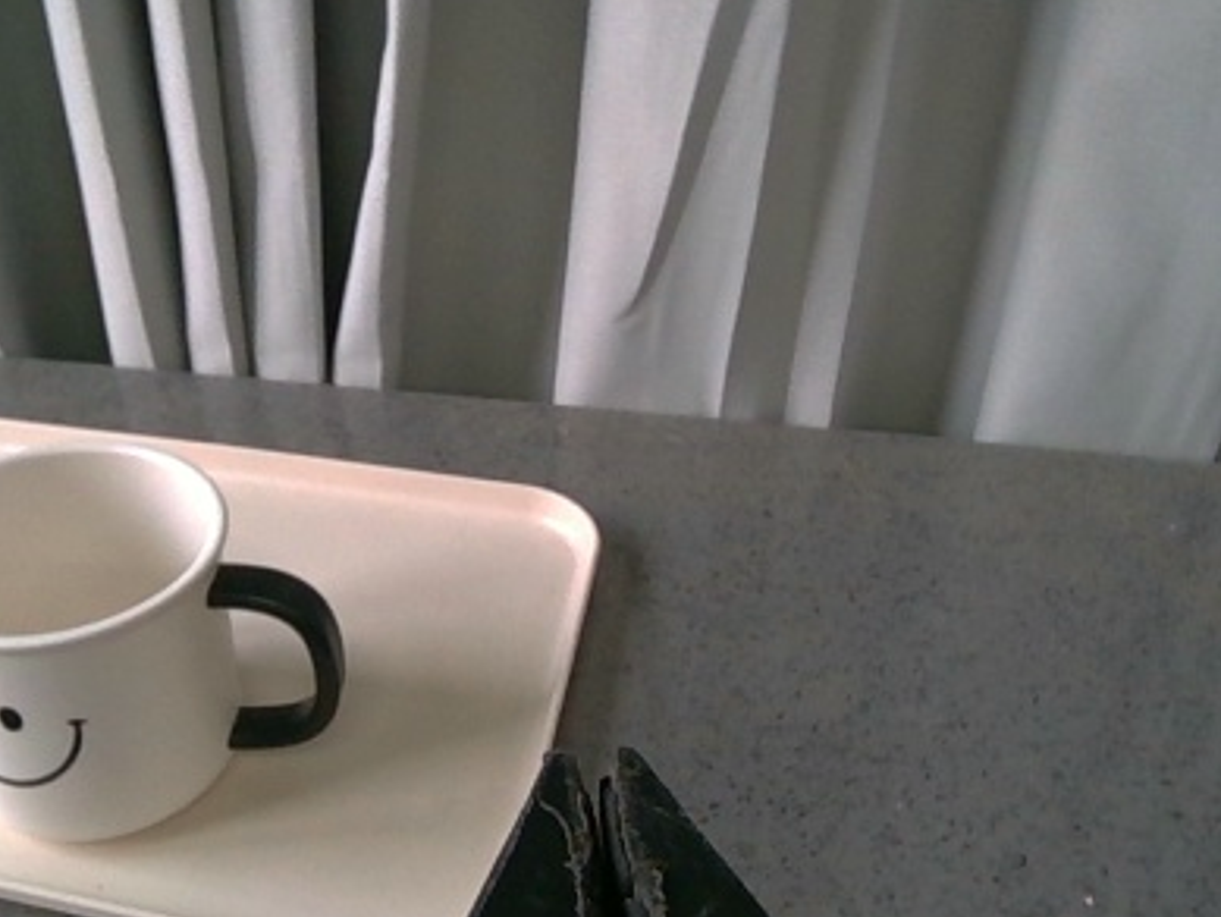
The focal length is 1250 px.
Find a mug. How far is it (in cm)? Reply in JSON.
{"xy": [64, 588], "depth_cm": 40.2}
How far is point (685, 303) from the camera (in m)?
0.523
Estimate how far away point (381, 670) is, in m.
0.432
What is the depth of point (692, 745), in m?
0.404
